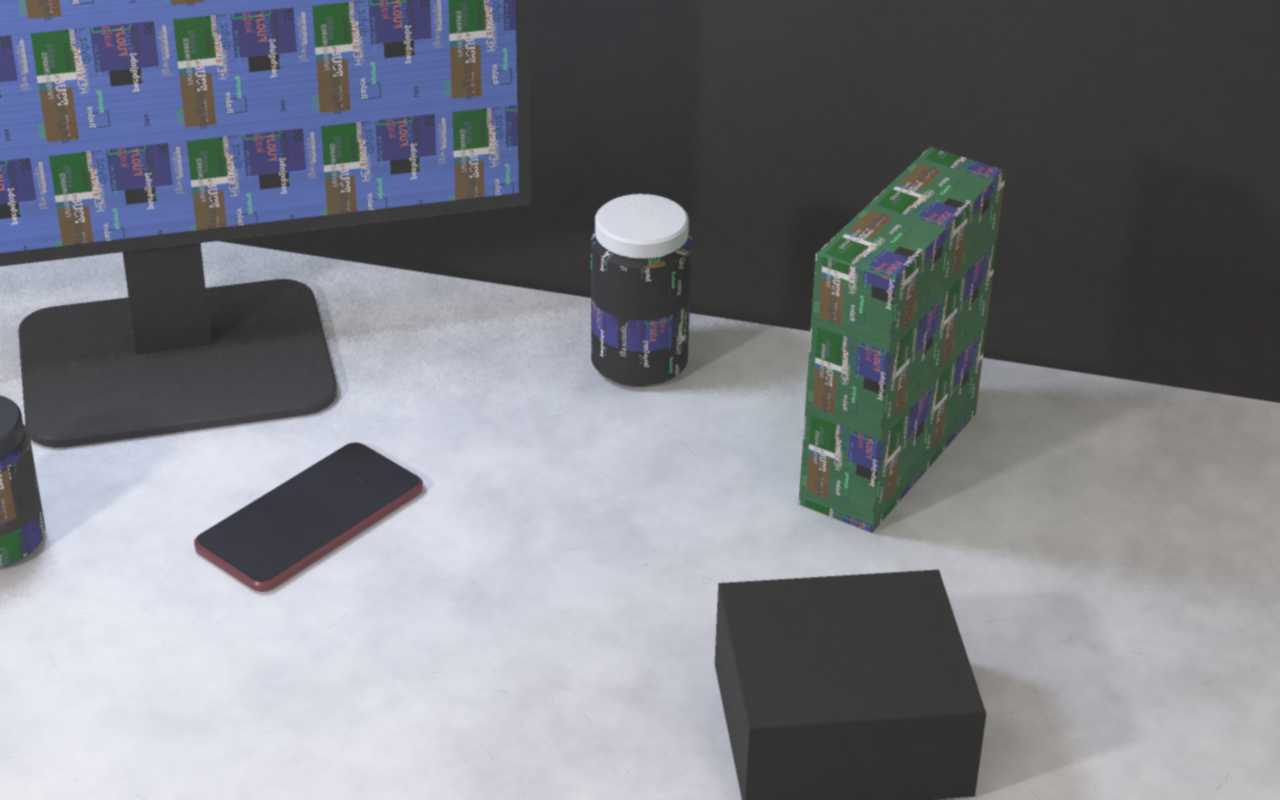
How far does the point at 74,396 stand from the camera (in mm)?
1699

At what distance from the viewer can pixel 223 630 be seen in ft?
4.972

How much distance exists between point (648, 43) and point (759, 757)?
2.240ft

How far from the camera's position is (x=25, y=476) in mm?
1536

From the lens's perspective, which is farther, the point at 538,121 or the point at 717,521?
the point at 538,121

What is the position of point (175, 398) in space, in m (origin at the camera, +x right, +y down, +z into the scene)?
(-0.331, -0.001, 1.699)

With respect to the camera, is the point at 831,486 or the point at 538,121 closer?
the point at 831,486

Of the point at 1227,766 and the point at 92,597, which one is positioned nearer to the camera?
the point at 1227,766

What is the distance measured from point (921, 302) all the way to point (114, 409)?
0.578 metres

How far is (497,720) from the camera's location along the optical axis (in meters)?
1.453

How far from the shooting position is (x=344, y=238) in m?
2.028

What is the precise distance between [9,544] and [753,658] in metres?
0.502

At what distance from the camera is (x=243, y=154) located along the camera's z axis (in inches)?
65.23

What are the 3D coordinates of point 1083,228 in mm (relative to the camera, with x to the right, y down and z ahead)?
(344, -133, 1847)

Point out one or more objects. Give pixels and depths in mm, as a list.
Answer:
- box (898, 336): 1521 mm
- jar (640, 290): 1679 mm

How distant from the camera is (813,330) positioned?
5.055ft

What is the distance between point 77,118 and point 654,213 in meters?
0.402

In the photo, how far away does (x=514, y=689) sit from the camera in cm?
147.6
